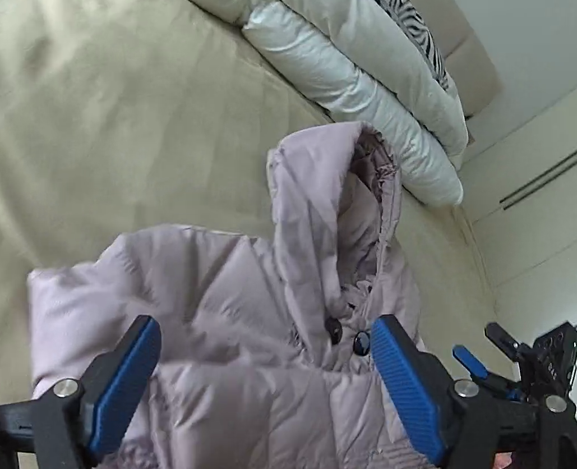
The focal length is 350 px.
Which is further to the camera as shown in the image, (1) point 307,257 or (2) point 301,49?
(2) point 301,49

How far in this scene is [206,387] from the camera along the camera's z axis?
159 millimetres

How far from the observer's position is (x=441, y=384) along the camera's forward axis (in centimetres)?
8.0

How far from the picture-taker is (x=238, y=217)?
12.91 inches

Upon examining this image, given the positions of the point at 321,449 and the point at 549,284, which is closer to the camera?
the point at 321,449

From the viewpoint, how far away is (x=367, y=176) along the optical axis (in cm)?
45.3

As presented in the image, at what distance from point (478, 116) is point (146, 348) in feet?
7.70

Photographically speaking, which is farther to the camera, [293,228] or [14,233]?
[293,228]

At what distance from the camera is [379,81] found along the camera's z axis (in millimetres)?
682

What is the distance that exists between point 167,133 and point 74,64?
11.8 centimetres

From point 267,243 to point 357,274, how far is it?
0.15 meters

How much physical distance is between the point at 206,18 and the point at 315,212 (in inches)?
17.48

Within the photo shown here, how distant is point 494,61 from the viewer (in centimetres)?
155.5

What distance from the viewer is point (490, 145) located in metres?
2.10

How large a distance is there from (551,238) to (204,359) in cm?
214.0

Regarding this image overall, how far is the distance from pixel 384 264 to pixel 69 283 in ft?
1.10

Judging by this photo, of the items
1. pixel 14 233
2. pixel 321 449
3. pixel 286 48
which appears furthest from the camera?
pixel 286 48

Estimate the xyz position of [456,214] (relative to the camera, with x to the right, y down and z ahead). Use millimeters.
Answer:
(694, -79, 1291)

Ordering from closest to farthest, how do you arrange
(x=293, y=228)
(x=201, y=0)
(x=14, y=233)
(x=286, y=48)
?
(x=14, y=233), (x=293, y=228), (x=201, y=0), (x=286, y=48)

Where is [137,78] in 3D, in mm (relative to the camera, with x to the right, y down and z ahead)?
(-154, -160, 302)

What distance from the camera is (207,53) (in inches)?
17.21

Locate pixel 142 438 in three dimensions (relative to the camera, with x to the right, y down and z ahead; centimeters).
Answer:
(-6.8, 9.9, 13.3)

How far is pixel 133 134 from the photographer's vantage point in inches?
10.57
